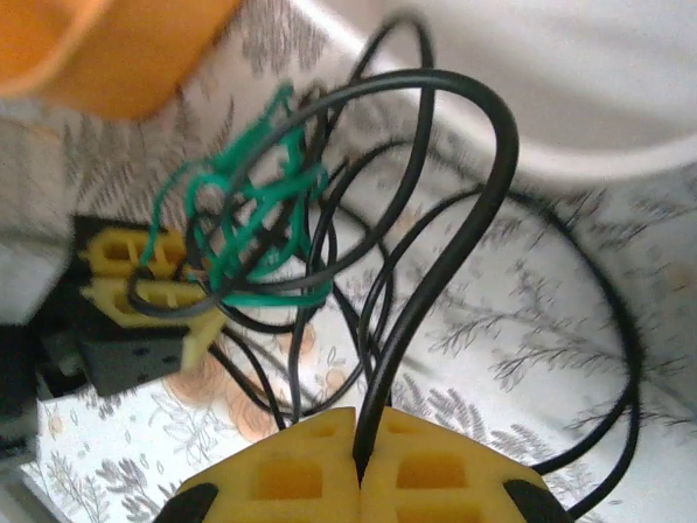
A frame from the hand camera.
### Assess if point (647,518) is at a larger distance from the camera than the white plastic tray at (537,71). Yes or no?
no

### Which is the closer of the two, point (41,270) or point (585,267)? Answer in a sentence.
That would be point (41,270).

### what depth is point (579,62) at
(in centimetres) Tell me briefly.
16.6 centimetres or so.

### How far is point (689,408) from me, looking through this camera (centimetres)? Tell me briefly.
About 14.6 centimetres from the camera.

### Compare point (252,483) with point (458,35): which one is closer to the camera? Tell me briefly.
Closer: point (252,483)

